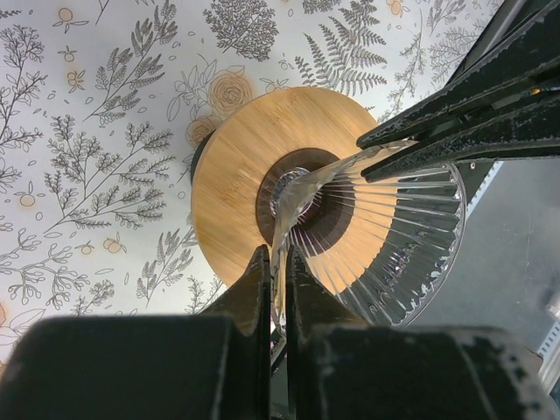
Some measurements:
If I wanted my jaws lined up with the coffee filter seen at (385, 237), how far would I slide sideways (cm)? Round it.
6 centimeters right
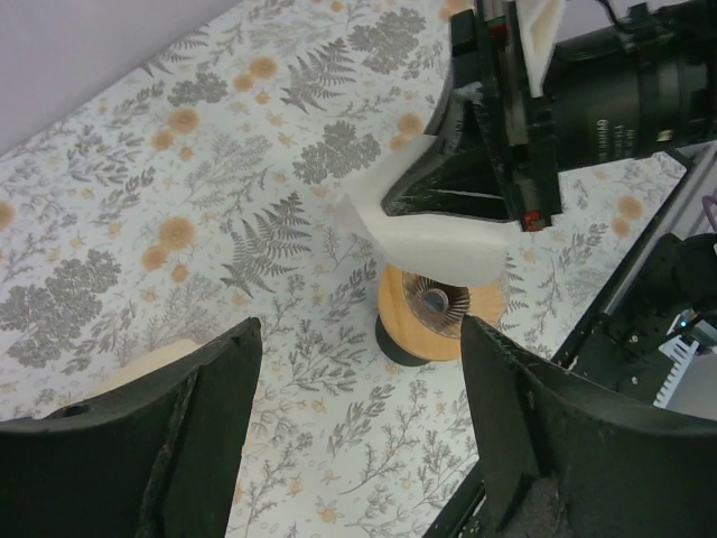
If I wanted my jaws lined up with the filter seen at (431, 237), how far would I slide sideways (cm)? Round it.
4 centimeters right
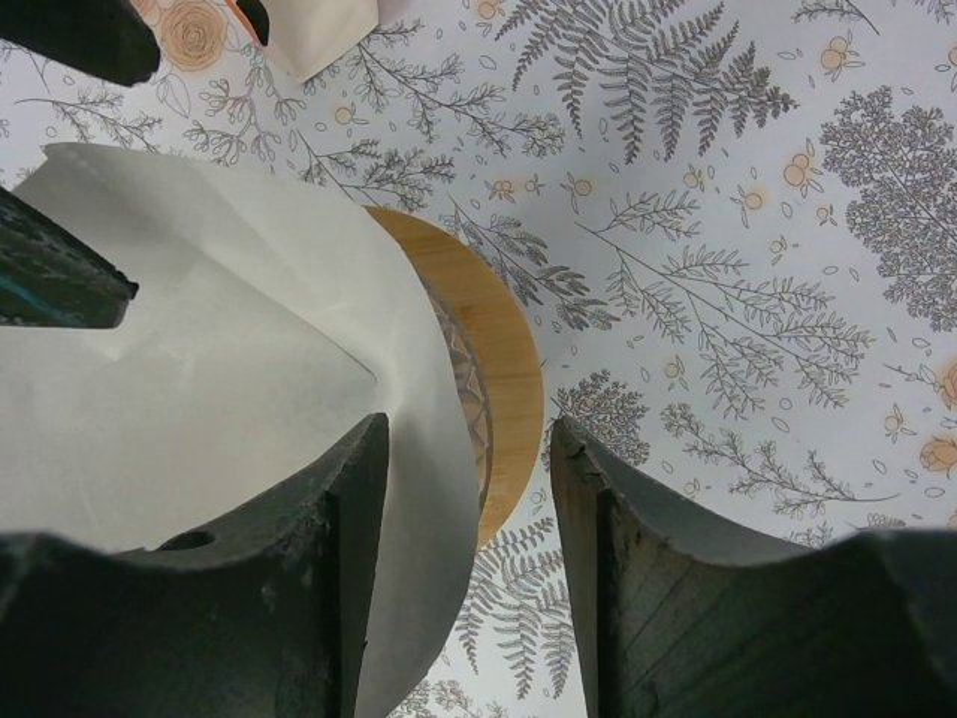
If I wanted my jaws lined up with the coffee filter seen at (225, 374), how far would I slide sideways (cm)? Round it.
6 centimeters left
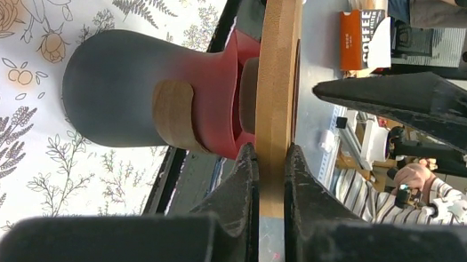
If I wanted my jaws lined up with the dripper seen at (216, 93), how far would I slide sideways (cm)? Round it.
3 centimeters left
